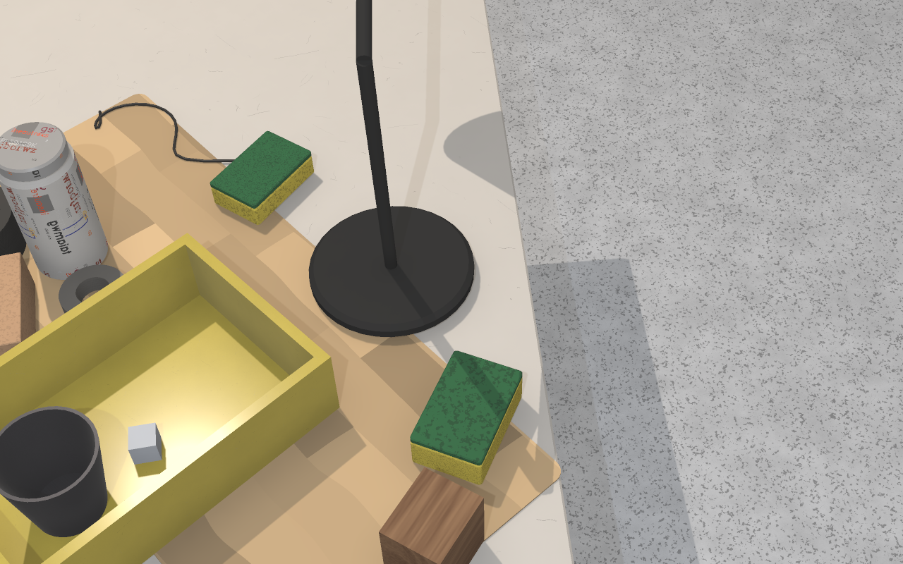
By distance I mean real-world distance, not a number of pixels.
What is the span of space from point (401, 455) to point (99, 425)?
10.46 inches

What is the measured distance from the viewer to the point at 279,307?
3.700 feet

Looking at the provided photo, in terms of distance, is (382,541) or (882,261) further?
(882,261)

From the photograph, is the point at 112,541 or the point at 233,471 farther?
the point at 233,471

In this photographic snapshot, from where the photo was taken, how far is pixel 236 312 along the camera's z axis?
3.555 feet

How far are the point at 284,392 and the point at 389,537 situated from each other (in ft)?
0.51

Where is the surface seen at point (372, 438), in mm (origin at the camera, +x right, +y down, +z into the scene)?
(-68, 135, 1033)

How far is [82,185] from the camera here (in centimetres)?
109.9

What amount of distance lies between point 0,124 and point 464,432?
0.66 meters

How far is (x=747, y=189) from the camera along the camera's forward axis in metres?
2.15

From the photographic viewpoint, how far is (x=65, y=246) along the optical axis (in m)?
1.12

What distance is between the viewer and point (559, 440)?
1.82m

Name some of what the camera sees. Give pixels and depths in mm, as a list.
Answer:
- sponge (466, 417): 998 mm

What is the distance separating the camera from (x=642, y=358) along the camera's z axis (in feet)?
6.29

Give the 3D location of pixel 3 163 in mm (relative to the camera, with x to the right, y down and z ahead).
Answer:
(-392, -104, 1047)

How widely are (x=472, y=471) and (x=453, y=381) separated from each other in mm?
81

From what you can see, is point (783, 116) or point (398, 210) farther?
point (783, 116)

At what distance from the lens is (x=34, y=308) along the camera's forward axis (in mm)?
1132
